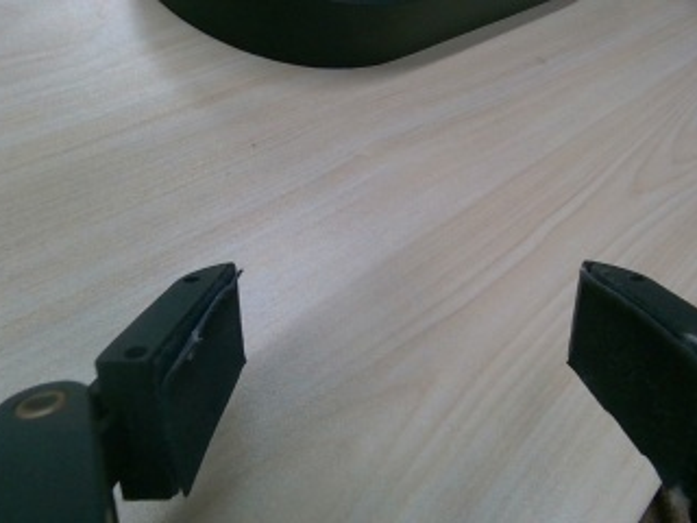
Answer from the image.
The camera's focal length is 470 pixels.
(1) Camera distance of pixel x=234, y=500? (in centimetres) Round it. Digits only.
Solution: 11
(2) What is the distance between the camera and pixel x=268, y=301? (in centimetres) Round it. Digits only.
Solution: 14
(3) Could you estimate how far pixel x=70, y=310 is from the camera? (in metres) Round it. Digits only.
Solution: 0.12
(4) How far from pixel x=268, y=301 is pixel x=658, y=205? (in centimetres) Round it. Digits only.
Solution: 18
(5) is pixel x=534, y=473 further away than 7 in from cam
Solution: no
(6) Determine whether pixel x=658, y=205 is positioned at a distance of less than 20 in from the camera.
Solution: yes
